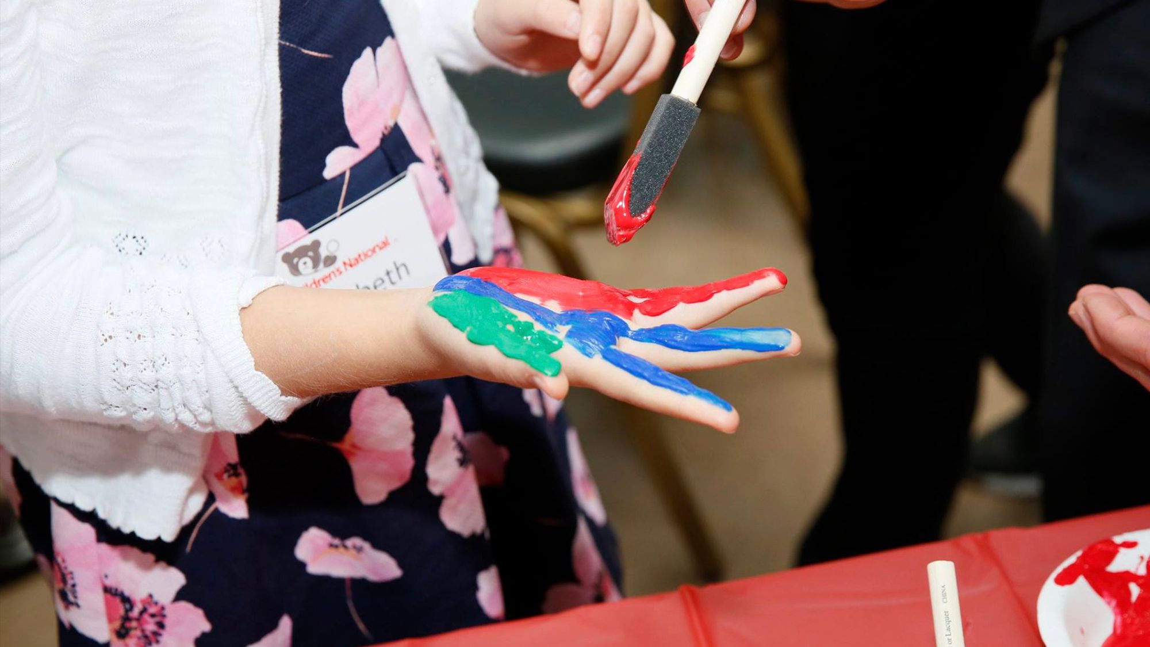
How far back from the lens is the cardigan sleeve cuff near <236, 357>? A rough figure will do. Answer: 54 cm.
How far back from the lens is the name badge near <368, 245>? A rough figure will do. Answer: 64 cm.
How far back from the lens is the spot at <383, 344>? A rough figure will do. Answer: 55 cm.
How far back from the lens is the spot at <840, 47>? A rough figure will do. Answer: 84 cm.
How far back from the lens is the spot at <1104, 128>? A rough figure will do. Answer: 73 cm.
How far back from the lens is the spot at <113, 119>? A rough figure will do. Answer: 57 cm.
